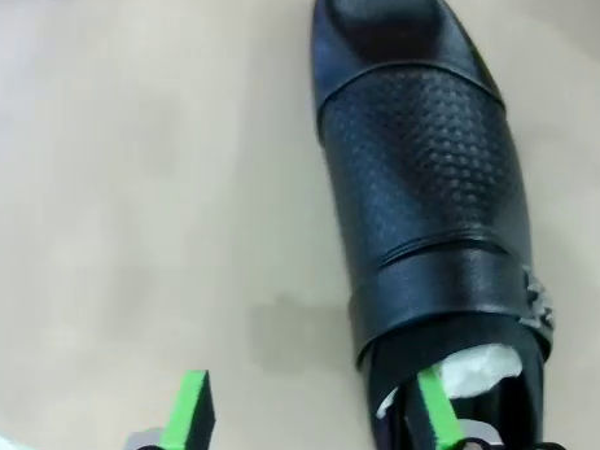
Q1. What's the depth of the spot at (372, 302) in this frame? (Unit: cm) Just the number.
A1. 15.8

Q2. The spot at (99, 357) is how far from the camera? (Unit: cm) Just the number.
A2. 27.0

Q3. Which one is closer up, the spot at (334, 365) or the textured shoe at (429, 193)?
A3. textured shoe at (429, 193)

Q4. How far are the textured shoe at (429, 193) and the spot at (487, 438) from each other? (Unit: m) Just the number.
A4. 0.086

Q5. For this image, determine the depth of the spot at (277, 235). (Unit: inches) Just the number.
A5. 9.5

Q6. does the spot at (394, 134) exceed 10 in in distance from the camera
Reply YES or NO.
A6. NO

